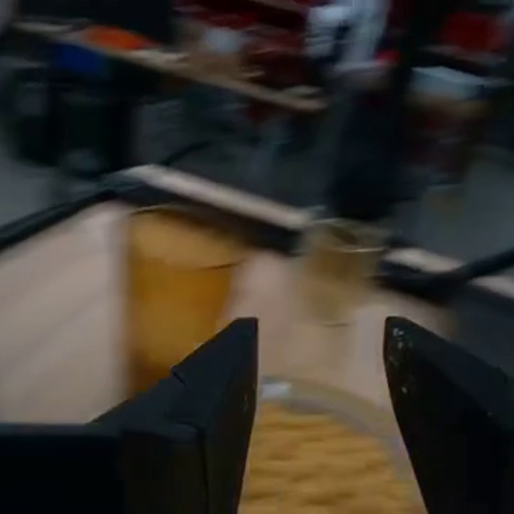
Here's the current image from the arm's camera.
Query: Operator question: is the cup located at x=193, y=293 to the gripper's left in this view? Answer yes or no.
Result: yes
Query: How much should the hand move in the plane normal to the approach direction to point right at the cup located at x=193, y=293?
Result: left: 2.7 inches, down: 2.4 inches
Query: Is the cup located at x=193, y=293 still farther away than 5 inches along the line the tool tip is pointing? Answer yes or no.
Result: yes
